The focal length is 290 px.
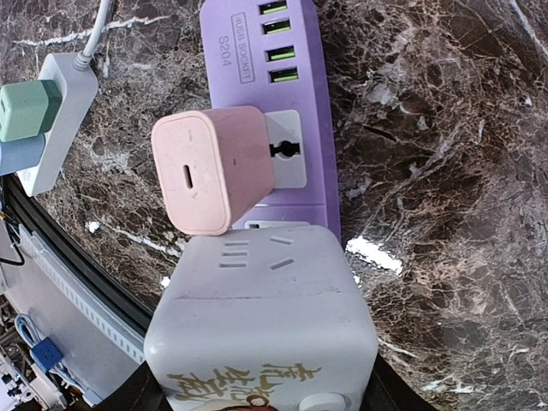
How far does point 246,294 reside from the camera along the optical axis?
7.1cm

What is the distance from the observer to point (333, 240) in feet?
0.320

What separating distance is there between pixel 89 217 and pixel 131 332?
136 mm

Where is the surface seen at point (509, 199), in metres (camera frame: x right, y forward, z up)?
(0.125, 0.116, 0.003)

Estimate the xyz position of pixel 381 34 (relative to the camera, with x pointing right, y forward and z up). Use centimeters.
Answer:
(5.5, 11.6, 8.2)

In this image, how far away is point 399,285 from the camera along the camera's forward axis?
15.5 cm

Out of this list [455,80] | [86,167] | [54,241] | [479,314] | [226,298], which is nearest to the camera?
[226,298]

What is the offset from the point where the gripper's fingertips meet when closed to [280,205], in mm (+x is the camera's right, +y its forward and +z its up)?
(6, 40, 52)

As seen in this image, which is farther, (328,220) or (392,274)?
(392,274)

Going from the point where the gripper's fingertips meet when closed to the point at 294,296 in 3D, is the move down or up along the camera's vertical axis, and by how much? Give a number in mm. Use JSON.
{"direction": "up", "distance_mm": 30}

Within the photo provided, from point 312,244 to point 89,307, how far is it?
0.348 meters

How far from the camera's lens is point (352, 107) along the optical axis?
135 millimetres

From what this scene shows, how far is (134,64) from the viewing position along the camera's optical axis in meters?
0.174

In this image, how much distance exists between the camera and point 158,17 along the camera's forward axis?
15.5cm

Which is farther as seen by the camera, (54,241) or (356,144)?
(54,241)

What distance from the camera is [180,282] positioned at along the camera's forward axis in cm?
7.6

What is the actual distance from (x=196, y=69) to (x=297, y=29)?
78 mm

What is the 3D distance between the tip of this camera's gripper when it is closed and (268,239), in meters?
0.041

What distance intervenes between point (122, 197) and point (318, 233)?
0.182 metres

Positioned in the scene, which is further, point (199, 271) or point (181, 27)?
point (181, 27)

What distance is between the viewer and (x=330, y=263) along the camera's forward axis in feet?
0.269

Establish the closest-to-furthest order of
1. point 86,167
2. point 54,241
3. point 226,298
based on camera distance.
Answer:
point 226,298, point 86,167, point 54,241

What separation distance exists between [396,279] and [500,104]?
11.0cm

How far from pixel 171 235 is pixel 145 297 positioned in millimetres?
89

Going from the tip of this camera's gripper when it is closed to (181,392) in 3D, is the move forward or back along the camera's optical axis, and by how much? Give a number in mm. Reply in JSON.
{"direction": "back", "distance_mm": 31}

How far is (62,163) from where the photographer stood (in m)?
0.241

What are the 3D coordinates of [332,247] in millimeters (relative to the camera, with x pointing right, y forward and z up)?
(21, 92, -13)
